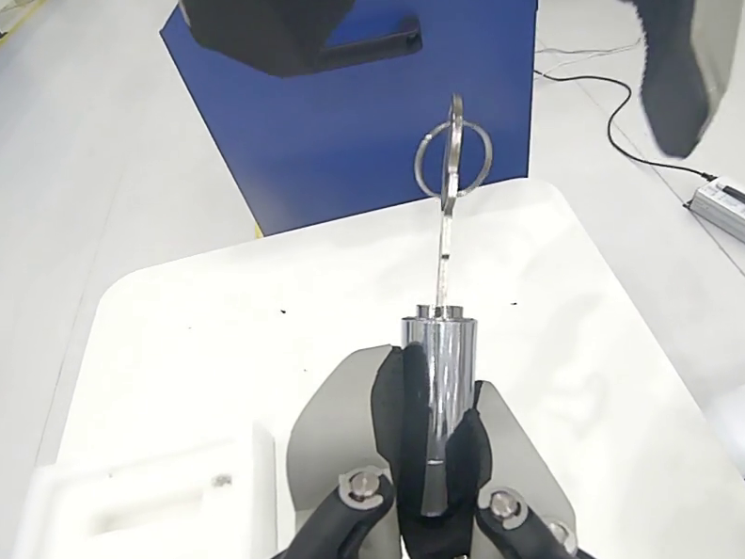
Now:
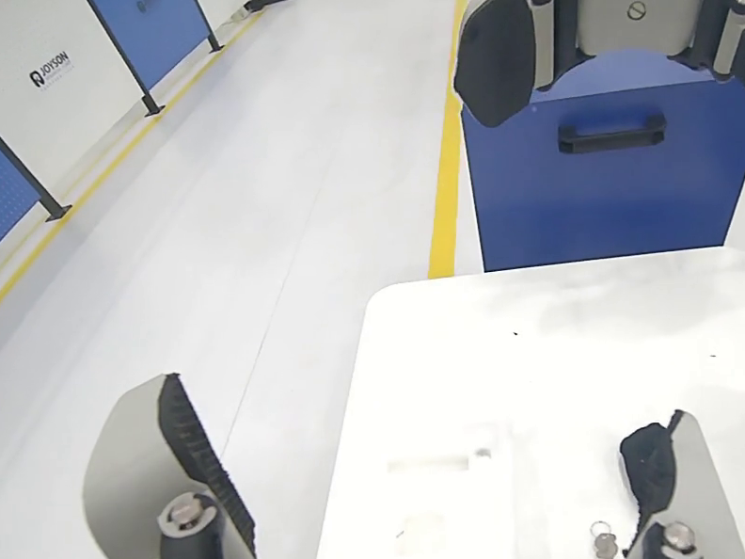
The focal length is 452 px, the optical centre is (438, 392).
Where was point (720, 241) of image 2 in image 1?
[520, 173]
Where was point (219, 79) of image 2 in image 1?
[1, 71]
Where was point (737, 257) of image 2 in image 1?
[537, 188]
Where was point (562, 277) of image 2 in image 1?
[341, 234]
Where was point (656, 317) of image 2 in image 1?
[449, 267]
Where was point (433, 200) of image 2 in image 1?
hidden
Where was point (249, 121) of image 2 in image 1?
[34, 111]
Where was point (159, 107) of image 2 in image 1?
out of view
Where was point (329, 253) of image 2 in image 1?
[136, 251]
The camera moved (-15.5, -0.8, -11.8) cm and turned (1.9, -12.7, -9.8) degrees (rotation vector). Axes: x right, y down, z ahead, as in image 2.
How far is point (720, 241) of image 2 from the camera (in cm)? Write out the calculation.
Same point in image 1: (520, 173)
Lens distortion: too large to triangulate
Depth: about 72.8 cm
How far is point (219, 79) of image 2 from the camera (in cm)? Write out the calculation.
Same point in image 1: (1, 71)
Lens distortion: too large to triangulate
Depth: about 369.5 cm
